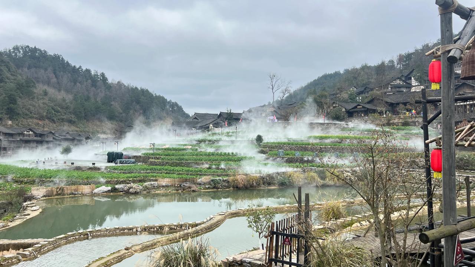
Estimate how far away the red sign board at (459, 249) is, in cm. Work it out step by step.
Edge pixels: (458, 235), (454, 266)
True size ≈ 40.5 cm
Size in pixels = sqrt((458 - 454)^2 + (266 - 235)^2) = 31 px
Focal length ≈ 310 px
Depth = focal length * true size / size in pixels = 310 * 40.5 / 31 = 405.0 cm
